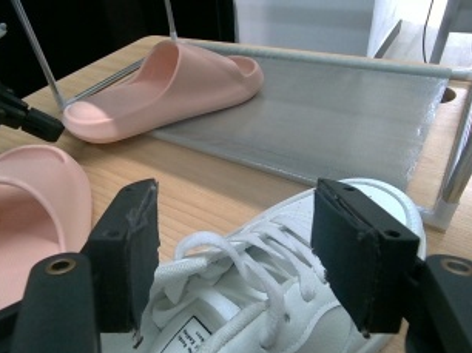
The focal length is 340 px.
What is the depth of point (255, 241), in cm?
16.5
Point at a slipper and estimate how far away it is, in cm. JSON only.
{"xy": [188, 82], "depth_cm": 38.7}
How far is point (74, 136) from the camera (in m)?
0.428
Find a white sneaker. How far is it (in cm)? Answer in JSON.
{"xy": [246, 312], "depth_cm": 11.8}
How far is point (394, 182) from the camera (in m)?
0.289
